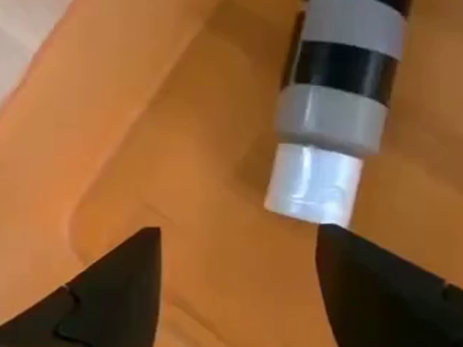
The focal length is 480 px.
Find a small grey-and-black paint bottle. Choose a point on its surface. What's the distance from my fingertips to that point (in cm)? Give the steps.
Where the fingertips would meet: at (248, 242), depth ≈ 10.9 cm
Small grey-and-black paint bottle: at (333, 105), depth ≈ 13.9 cm
Ahead = object depth − fingertip depth = 13.9 − 10.9 = 3.0 cm
Right of the fingertips ≈ 2.8 cm
Down from the fingertips ≈ -3.5 cm
Straight-line distance = √(ahead² + right² + down²) = √(3.0² + 2.8² + (-3.5)²) = 5.4 cm
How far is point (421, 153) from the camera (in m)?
0.162
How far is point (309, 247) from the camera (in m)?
0.167
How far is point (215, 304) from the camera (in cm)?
17.1
